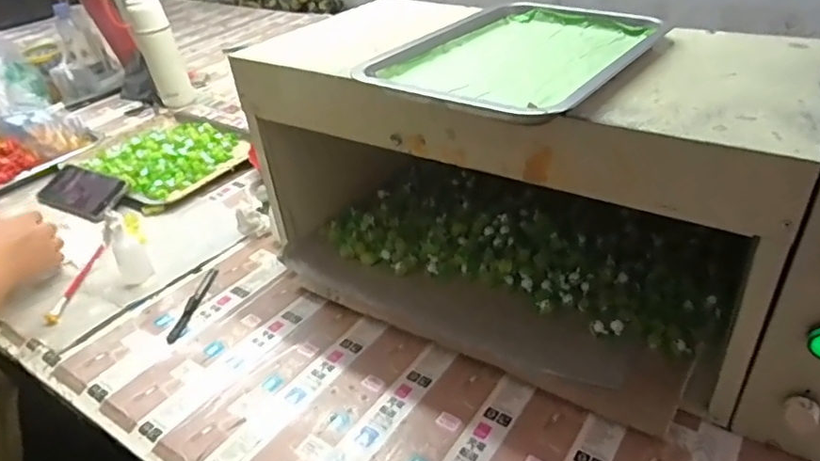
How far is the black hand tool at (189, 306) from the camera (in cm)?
73.0
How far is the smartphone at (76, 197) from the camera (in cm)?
94.4
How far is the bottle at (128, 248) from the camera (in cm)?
74.1
